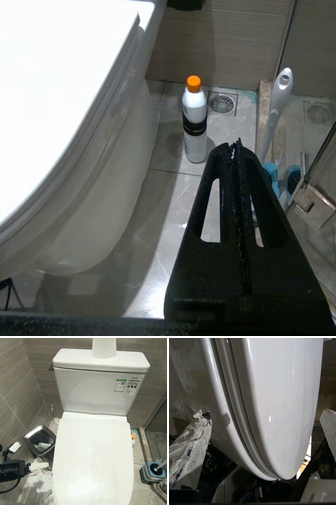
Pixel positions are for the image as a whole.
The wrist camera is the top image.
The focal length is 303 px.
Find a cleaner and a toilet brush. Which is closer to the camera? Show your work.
Cleaner: at (194, 121), depth ≈ 74.8 cm
Toilet brush: at (275, 112), depth ≈ 47.6 cm
Depths: 47.6 < 74.8
Closer to the camera: toilet brush
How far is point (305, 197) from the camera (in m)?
0.486
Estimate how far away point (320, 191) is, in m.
0.452
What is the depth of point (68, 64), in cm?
46.2
